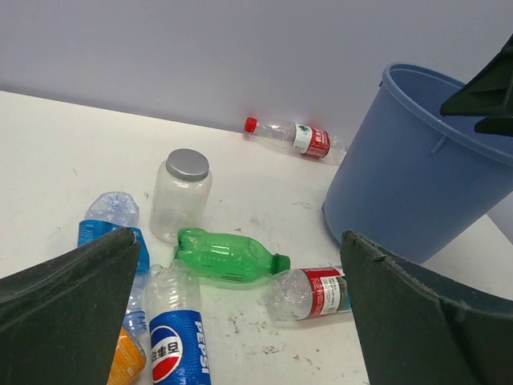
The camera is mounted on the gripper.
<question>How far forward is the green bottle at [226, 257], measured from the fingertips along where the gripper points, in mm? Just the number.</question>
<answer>143</answer>
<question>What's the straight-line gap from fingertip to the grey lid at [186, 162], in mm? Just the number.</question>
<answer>300</answer>
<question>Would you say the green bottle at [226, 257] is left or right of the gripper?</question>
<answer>left</answer>
